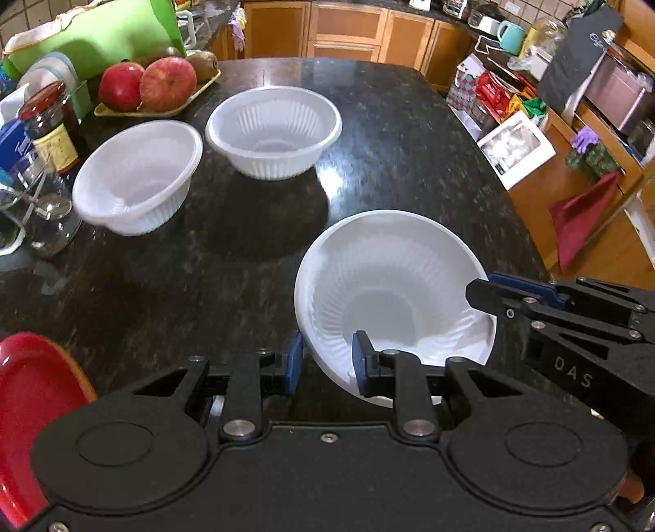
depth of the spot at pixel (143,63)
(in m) 0.350 meters.
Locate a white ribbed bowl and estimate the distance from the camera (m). (389,294), 0.215 meters
